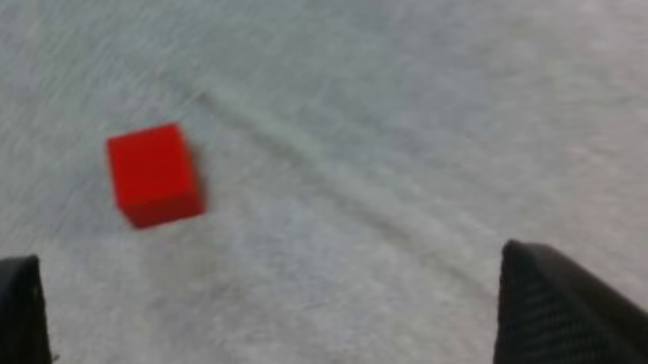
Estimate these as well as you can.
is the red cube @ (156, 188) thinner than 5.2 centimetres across Yep
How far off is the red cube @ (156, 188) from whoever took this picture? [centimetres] ~40.1 centimetres
